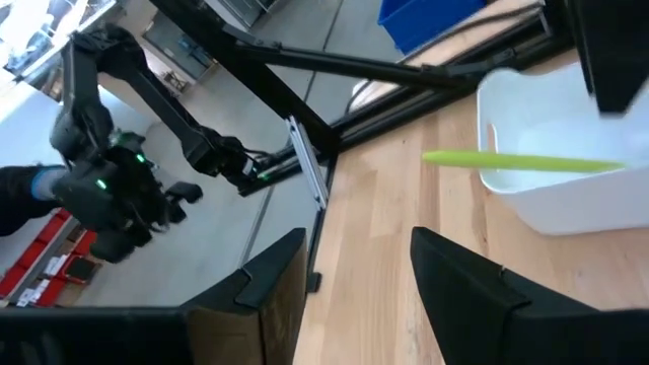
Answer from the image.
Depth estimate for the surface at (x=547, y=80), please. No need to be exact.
29 centimeters
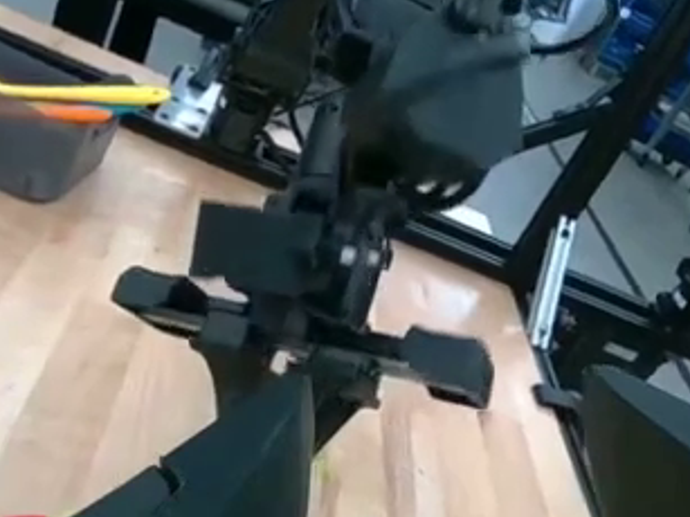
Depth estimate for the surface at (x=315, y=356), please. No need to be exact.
30 centimeters
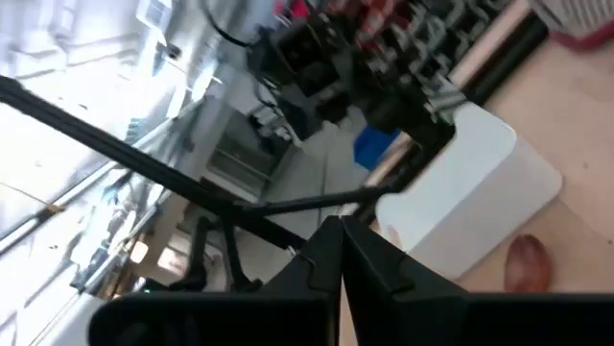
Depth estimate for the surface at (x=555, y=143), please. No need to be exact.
34 centimeters
